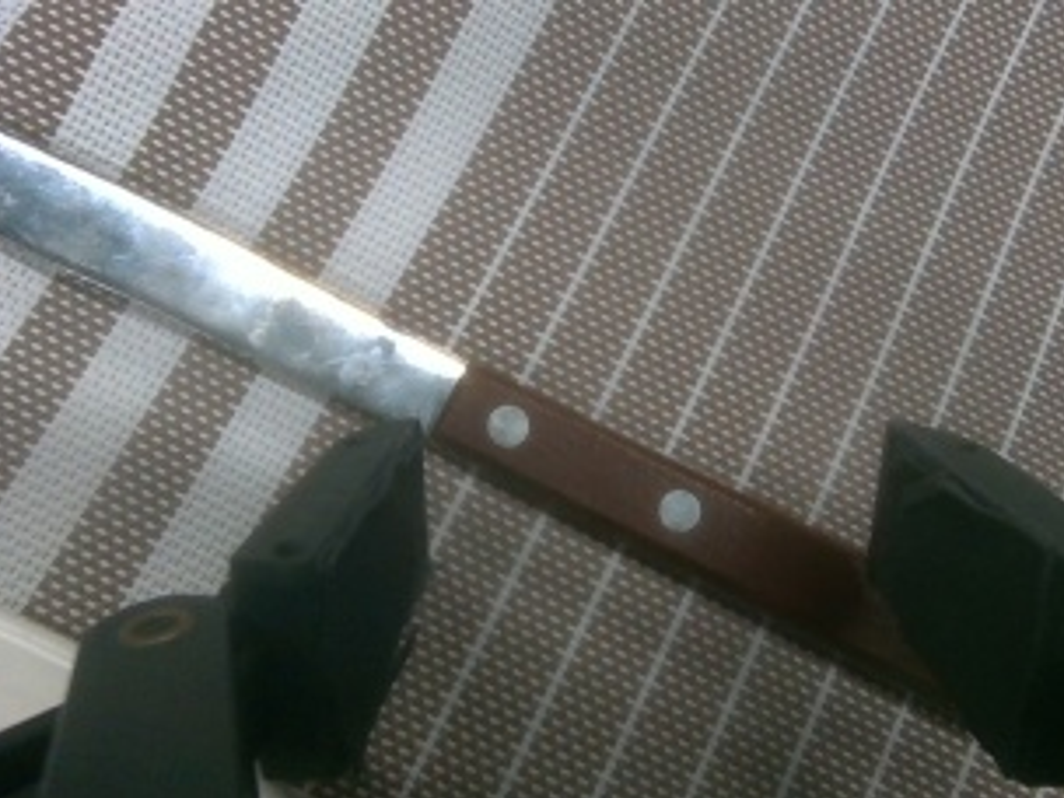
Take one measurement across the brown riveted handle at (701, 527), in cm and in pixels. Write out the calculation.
Physical size: about 1.4 cm
Endpoints: (678, 572), (721, 488)
Apparent size = sqrt((721 - 678)^2 + (572 - 488)^2) = 94 px
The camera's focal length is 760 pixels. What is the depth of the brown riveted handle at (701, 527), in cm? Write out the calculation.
Depth = focal length * physical size / apparent size = 760 * 1.4 / 94 = 11.3 cm
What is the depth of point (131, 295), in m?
0.118
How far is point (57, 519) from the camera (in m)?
0.112
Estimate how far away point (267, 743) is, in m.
0.067
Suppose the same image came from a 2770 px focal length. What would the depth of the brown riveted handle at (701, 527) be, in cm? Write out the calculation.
Depth = focal length * physical size / apparent size = 2770 * 1.4 / 94 = 41.3 cm
